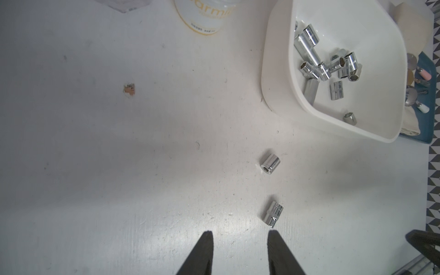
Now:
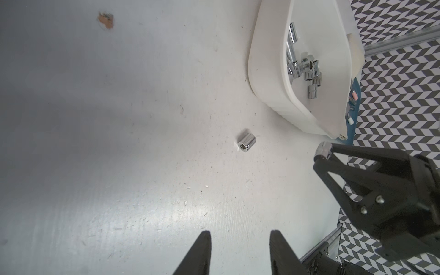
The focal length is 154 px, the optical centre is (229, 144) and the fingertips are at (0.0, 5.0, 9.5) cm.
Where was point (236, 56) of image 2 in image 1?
[248, 80]
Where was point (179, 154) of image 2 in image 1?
[199, 186]
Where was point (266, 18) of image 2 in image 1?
[271, 35]
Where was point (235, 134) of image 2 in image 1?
[257, 157]
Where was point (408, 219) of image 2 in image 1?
out of view
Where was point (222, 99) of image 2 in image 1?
[237, 125]
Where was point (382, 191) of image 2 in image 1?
out of view
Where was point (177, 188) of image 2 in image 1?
[200, 219]
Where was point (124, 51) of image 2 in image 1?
[144, 109]
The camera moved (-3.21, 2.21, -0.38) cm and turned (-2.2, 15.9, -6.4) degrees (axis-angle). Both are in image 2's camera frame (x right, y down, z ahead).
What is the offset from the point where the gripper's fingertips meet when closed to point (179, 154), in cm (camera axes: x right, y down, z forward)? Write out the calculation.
Match in image 1: (199, 186)
Lens distortion: small
Corrected for the turn = (199, 186) rotated by (2.2, -15.9, 6.4) degrees = (147, 177)
Shift in x = 147 - 179 = -32 px
Pixels from centre = 147 - 229 = -82 px
Depth = (focal length · move right - pixels from centre · move ahead) / shift = (154 · (-3.21) - (-82) · (-0.38)) / (-32) = (-494.34 - 31.16) / (-32) = -525.5 / (-32) = 16.4 cm
Right of the camera ≈ -5.4 cm
Down from the camera ≈ 0.9 cm
From the fingertips = (right, down, depth) - fingertips = (-5.4, 0.9, 16.4) - (0.0, 5.0, 9.5) = (-5.4, -4.1, 6.9) cm
Between the fingers? no
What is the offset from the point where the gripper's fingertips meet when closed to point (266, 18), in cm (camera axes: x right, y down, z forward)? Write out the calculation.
Match in image 1: (271, 35)
Lens distortion: small
Corrected for the turn = (271, 35) rotated by (2.2, -15.9, 6.4) degrees = (240, 34)
Shift in x = 240 - 266 = -26 px
Pixels from centre = 240 - 229 = 11 px
Depth = (focal length · move right - pixels from centre · move ahead) / shift = (154 · (-3.21) - 11 · (-0.38)) / (-26) = (-494.34 - (-4.18)) / (-26) = -490.16 / (-26) = 18.9 cm
Right of the camera ≈ 4.5 cm
Down from the camera ≈ -14.5 cm
From the fingertips = (right, down, depth) - fingertips = (4.5, -14.5, 18.9) - (0.0, 5.0, 9.5) = (4.5, -19.5, 9.4) cm
Between the fingers? no
